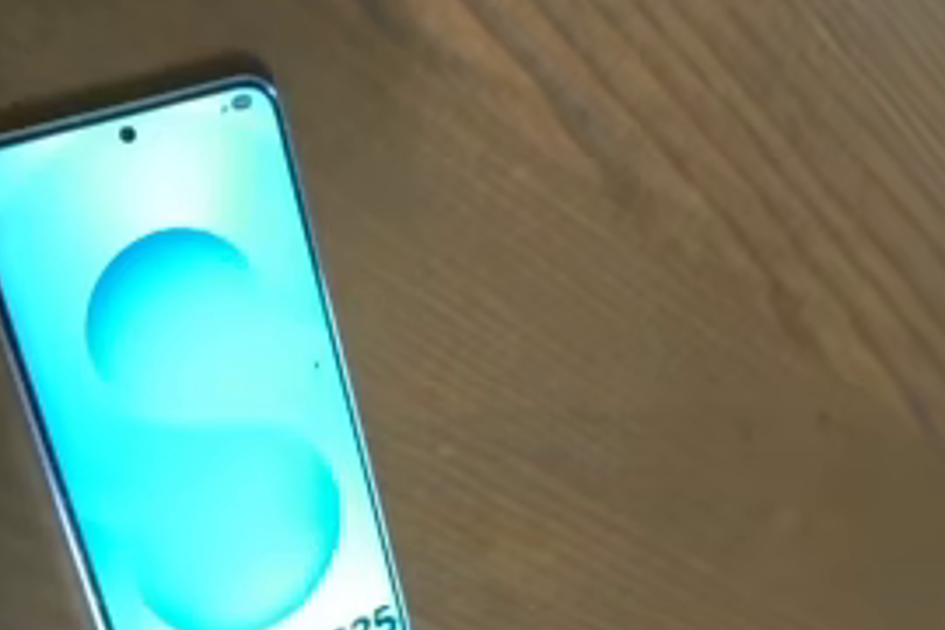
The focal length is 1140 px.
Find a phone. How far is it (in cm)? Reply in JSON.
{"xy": [131, 201], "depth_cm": 22.9}
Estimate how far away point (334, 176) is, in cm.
26.4
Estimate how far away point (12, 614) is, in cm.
23.3
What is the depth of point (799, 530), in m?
0.379
